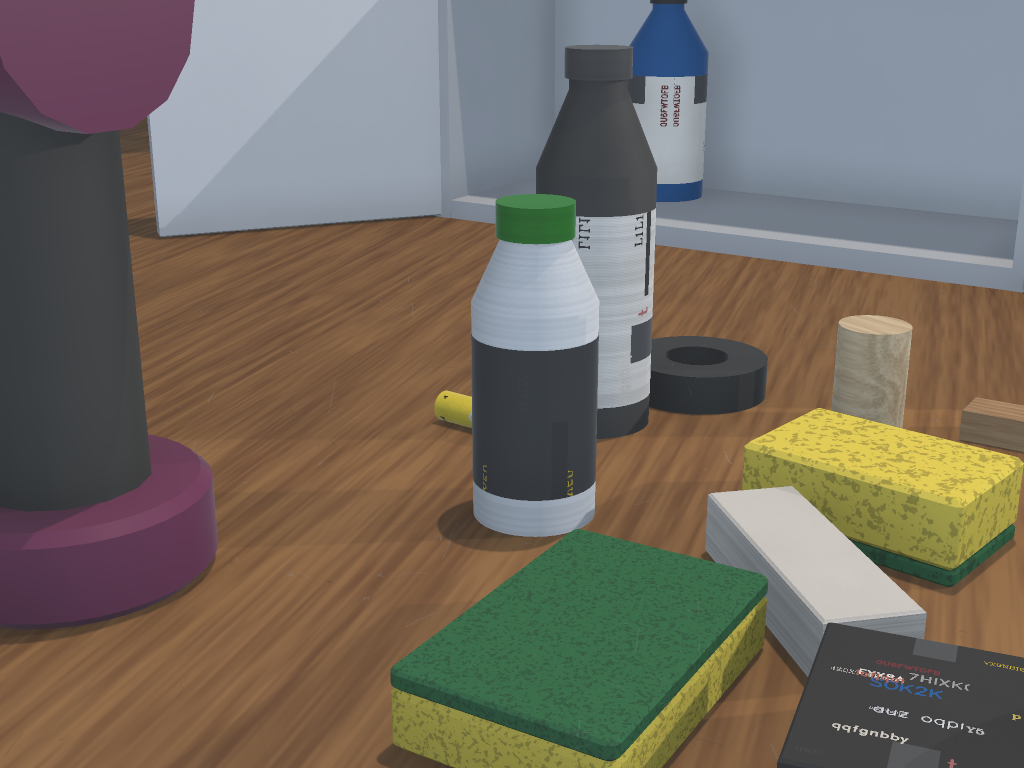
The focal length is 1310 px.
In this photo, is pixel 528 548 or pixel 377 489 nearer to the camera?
pixel 528 548

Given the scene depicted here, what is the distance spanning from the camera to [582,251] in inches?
22.61

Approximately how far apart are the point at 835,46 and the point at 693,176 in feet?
0.496

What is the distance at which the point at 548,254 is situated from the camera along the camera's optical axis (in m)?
0.477

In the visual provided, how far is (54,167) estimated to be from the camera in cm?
40.8

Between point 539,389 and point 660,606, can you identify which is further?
point 539,389

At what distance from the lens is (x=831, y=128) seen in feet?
3.498

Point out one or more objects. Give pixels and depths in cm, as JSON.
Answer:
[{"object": "bottle", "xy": [672, 98], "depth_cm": 105.1}, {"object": "block", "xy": [805, 569], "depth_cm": 42.2}]

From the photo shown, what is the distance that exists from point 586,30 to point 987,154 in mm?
366

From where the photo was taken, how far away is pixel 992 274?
0.864 meters

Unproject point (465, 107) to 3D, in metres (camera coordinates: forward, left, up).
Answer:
(1.083, 0.039, 0.229)

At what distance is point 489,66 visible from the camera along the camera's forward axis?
1.102m

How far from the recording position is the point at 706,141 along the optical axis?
1129 millimetres

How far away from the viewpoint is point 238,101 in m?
1.003

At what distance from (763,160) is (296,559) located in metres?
0.733

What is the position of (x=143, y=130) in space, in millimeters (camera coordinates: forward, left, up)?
(1615, 456, 314)

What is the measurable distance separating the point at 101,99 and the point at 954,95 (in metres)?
0.777

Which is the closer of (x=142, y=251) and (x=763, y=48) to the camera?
(x=142, y=251)
